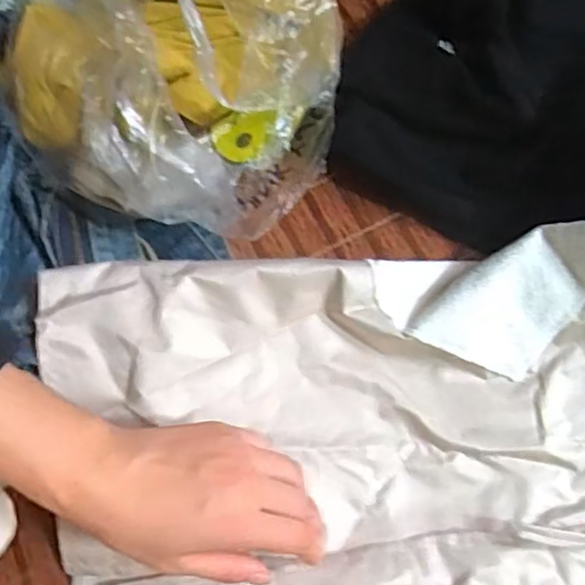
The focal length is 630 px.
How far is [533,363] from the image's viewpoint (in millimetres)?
481

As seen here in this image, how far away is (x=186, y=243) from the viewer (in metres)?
0.55

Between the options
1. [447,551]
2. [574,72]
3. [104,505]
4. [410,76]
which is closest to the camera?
[104,505]

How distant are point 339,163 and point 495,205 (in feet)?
0.48

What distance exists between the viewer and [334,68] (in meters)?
0.51

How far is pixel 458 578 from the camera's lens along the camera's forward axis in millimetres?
433

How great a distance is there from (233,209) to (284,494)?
0.23 meters

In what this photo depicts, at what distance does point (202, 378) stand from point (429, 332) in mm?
176

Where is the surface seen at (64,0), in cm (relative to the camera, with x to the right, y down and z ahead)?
(-18.1, -23.6, 53.8)

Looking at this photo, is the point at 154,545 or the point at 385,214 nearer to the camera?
the point at 154,545

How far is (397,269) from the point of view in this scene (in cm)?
50.6

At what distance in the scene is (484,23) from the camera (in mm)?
520

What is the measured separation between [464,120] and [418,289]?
15.0 cm

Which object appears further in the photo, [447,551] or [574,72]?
[574,72]

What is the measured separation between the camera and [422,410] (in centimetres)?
49.0

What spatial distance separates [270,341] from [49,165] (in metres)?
0.23

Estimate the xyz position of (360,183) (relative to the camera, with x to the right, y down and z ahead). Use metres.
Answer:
(0.061, -0.096, 0.554)

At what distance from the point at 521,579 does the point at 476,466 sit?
0.270 feet

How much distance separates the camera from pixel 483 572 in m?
0.43

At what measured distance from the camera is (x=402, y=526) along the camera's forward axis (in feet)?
1.51

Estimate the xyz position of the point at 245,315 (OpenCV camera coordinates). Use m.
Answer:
(-0.034, 0.017, 0.498)

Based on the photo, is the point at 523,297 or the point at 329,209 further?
the point at 329,209

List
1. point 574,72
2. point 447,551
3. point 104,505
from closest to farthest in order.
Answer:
point 104,505 → point 447,551 → point 574,72
